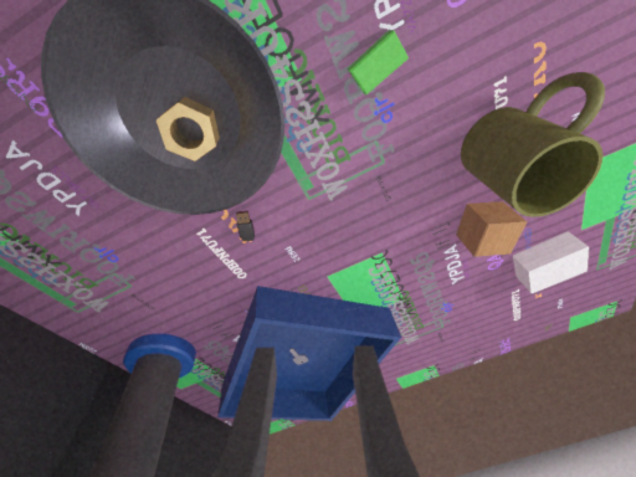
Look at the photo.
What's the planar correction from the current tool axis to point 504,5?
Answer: Right 14.6 cm, up 13.6 cm
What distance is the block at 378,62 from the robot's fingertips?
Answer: 22.2 cm
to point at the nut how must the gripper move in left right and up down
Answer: Left 10.8 cm, up 4.4 cm
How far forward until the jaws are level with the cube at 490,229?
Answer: 20.6 cm
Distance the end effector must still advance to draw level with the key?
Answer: 27.0 cm
